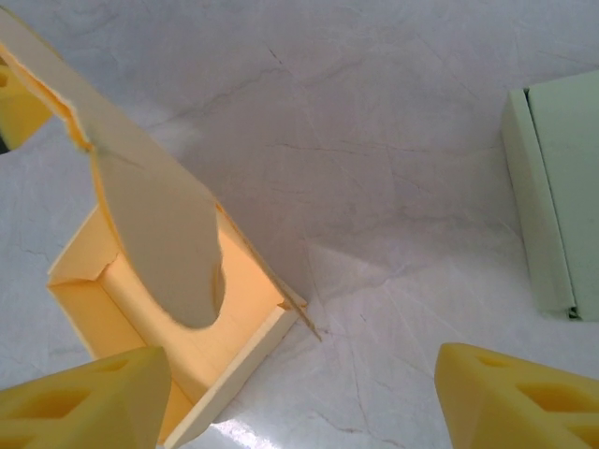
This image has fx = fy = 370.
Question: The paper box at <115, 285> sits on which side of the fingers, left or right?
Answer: Left

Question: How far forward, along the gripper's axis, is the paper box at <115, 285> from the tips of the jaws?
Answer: ~16.4cm

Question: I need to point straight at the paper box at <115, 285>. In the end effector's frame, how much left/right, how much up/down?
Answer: 14.1cm left and 9.4cm down

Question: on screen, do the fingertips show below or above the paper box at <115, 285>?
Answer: Below

